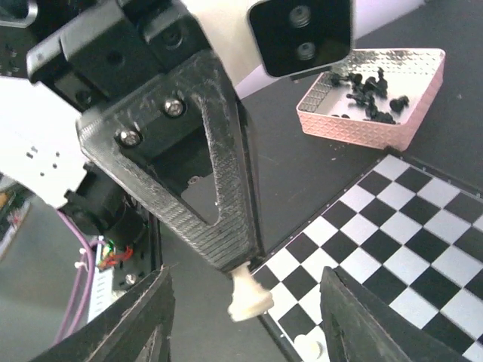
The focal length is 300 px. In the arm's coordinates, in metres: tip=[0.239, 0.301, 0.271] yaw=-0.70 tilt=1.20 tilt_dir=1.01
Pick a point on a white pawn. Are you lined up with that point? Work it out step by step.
White pawn: at (252, 301)
Where the gripper would land if it went straight down: (247, 284)
Gap right in the picture ≈ 0.001 m
Gap up in the picture ≈ -0.004 m
Picture right, in the arm's axes = (cos(yaw), sin(yaw)) = (cos(-0.70), sin(-0.70)) = (0.765, -0.644)
Picture up, in the arm's axes = (-sin(yaw), cos(yaw)) = (0.644, 0.765)
Move = gap right × picture right + gap up × picture up = 0.001 × (0.765, -0.644) + (-0.004) × (0.644, 0.765) = (-0.002, -0.004) m
Goal = tip + move = (0.239, 0.301) + (-0.002, -0.004) = (0.237, 0.297) m
Length of the move = √((-0.002)² + (-0.004)²) = 0.004 m
Lined up (within 0.02 m)? 0.004 < 0.02, so yes
